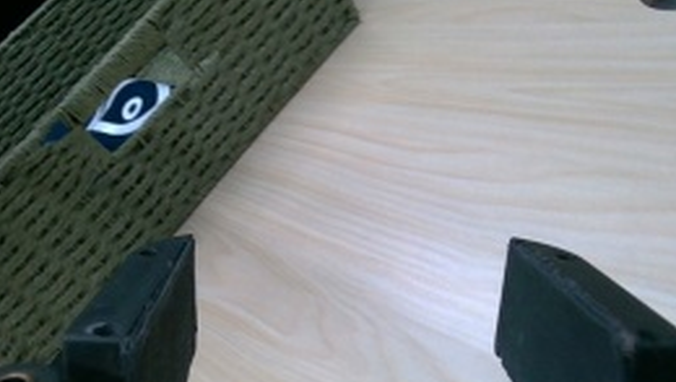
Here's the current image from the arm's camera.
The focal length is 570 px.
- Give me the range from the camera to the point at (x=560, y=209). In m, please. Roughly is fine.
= 0.28
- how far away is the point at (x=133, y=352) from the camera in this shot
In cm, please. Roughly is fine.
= 6
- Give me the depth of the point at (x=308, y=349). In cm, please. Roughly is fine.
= 29
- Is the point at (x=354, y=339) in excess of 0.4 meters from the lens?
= no
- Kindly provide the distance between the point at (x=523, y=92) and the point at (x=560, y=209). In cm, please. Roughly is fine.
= 9
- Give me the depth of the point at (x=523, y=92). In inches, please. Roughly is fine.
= 14
